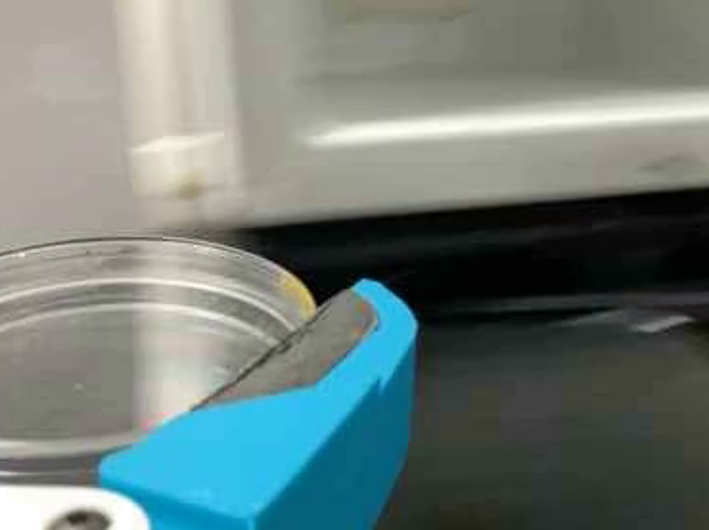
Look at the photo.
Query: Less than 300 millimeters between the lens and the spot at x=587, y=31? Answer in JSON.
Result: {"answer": false}
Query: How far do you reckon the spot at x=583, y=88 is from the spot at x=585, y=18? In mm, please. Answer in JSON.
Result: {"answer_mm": 52}
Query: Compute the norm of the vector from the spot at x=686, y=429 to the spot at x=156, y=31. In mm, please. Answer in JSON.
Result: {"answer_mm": 230}
